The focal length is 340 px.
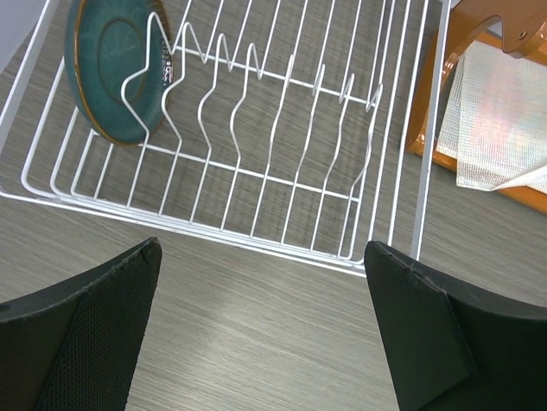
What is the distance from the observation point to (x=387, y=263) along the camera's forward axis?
12.4cm

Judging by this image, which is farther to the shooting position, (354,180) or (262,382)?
(354,180)

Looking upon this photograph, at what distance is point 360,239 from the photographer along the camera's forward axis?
371mm

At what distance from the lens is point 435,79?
1.211 ft

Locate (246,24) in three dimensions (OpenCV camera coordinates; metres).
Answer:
(-0.030, -0.205, 0.383)

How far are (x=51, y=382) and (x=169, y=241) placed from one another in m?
0.268

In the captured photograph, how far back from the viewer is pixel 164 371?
0.317 m

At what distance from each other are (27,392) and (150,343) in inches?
10.87

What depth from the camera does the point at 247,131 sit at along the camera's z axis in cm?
36.6

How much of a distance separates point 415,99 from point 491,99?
8.4 cm

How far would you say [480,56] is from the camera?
39.0cm

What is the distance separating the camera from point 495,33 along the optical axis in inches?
15.49

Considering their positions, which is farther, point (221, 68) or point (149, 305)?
point (221, 68)

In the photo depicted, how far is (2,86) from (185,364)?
0.322m

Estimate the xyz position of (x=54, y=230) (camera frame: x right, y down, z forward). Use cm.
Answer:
(-20.7, 2.4, 31.8)

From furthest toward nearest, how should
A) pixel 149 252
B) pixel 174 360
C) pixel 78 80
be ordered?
pixel 174 360 > pixel 78 80 > pixel 149 252

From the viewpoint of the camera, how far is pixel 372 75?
39.9 centimetres
